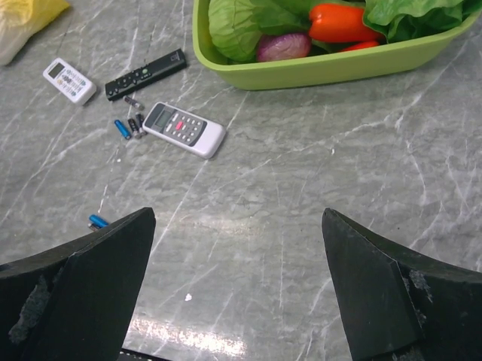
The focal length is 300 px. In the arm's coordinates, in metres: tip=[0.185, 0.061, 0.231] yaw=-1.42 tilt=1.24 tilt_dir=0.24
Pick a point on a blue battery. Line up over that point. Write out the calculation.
Blue battery: pixel (121, 127)
Spot straight below the gripper: (293, 256)
Gap right in the picture ~ -0.267 m
Gap up in the picture ~ 0.211 m
Picture right, in the arm's axes = (cos(yaw), sin(yaw)) = (cos(-1.42), sin(-1.42)) = (0.150, -0.989)
Picture up, in the arm's axes = (-sin(yaw), cos(yaw)) = (0.989, 0.150)
Move = gap right * picture right + gap up * picture up = -0.267 * (0.150, -0.989) + 0.211 * (0.989, 0.150) = (0.169, 0.296) m
Target = tip + move = (0.185, 0.061) + (0.169, 0.296) = (0.354, 0.357) m
Length of the move = sqrt(0.169**2 + 0.296**2) = 0.341 m
Lined up before moving (within 0.02 m)? 0.341 >= 0.02, so no
